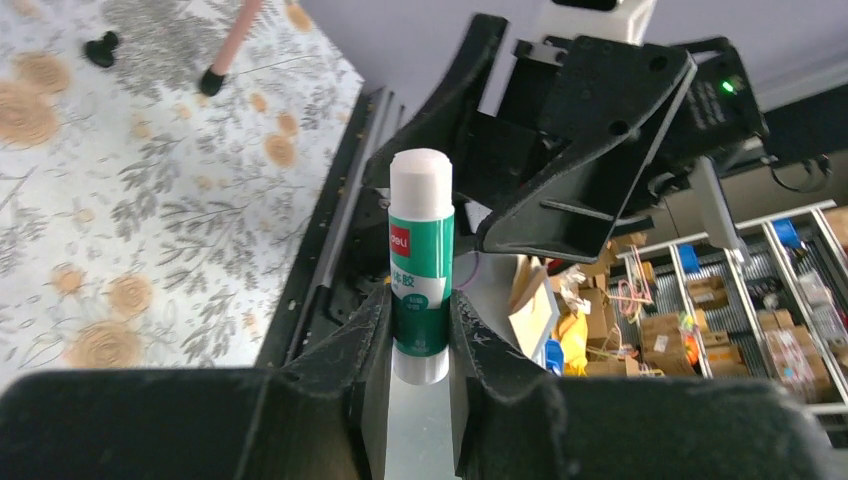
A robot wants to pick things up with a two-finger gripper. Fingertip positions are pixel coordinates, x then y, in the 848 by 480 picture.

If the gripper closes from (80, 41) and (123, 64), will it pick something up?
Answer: Yes

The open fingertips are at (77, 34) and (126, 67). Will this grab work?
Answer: Yes

